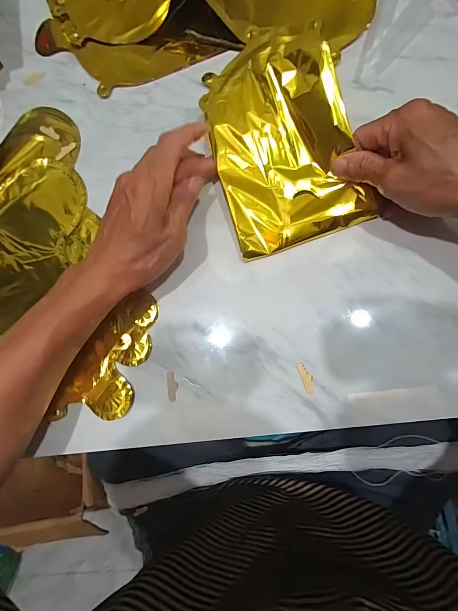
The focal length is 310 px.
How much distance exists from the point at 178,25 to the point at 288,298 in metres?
0.316

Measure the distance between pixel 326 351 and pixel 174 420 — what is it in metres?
0.156

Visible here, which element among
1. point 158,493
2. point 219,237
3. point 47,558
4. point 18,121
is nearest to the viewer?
point 219,237

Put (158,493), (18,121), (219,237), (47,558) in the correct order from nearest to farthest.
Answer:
(219,237) → (18,121) → (158,493) → (47,558)

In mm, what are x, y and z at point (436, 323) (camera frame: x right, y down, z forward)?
(183, 16, 272)

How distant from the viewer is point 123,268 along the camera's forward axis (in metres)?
0.243

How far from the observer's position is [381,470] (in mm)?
435

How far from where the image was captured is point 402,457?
0.417 meters

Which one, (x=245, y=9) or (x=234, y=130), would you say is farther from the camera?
(x=245, y=9)

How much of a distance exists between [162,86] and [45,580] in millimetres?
1272

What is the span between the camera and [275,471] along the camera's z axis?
45.2 centimetres

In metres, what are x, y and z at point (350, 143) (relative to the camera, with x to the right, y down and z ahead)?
(0.106, -0.142, 0.270)

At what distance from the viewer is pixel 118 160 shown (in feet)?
1.102

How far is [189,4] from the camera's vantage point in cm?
32.1

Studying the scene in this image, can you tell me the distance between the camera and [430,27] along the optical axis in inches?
11.90

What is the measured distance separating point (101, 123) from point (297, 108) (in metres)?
0.214

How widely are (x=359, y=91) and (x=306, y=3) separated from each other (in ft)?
0.344

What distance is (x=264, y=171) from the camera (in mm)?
292

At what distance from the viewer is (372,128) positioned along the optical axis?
249mm

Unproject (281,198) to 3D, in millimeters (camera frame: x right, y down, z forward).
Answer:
(50, -101, 291)

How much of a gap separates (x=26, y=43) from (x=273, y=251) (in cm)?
39.0

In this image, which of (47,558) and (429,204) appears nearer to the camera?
(429,204)

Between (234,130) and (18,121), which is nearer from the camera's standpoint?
(234,130)
